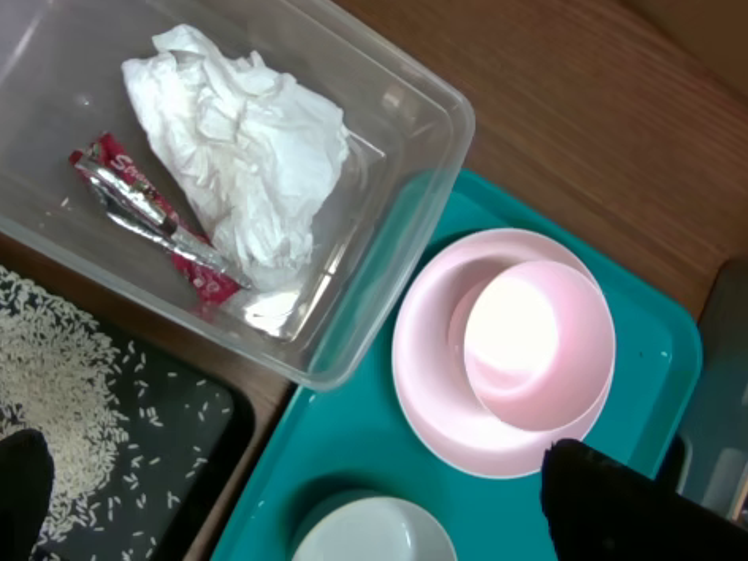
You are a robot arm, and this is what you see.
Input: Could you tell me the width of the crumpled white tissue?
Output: 4.3 in.
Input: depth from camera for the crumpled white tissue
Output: 12.6 in.
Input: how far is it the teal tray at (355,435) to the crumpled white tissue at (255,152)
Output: 8.4 in.
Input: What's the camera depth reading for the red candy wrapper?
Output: 13.4 in.
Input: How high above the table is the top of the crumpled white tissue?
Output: 1.9 in.
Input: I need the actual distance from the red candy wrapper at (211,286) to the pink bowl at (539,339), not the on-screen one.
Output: 10.3 in.
